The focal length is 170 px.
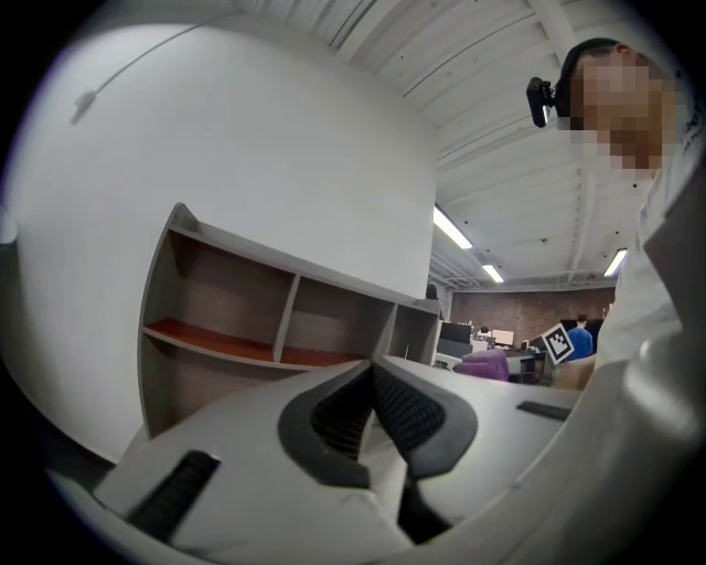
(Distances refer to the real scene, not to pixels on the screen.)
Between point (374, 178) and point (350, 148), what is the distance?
0.567 feet

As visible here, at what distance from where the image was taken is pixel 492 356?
0.254 m

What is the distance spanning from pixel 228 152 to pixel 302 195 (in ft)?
0.953

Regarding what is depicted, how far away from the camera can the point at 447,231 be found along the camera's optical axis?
6.692 feet

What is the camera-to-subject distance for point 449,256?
12.324 feet

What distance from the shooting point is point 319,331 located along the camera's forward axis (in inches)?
20.43

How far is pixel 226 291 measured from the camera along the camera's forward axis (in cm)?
37.8

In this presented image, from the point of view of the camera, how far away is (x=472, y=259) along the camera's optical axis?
11.808 feet

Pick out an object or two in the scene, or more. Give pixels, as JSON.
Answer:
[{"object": "white ribbed ceiling", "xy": [496, 134]}]

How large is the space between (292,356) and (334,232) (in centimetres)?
41.9

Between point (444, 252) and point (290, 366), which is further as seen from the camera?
point (444, 252)

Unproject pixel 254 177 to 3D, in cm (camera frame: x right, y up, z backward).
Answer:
(-32.8, 32.0, -42.1)

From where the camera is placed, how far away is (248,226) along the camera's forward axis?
418mm

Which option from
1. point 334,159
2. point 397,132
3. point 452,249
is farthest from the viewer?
point 452,249

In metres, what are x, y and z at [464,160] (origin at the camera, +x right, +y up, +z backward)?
(1.134, 1.274, -1.379)

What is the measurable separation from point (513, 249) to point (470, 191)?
6.430ft

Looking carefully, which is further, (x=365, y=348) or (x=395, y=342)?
(x=395, y=342)

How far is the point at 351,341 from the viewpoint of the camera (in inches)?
22.76
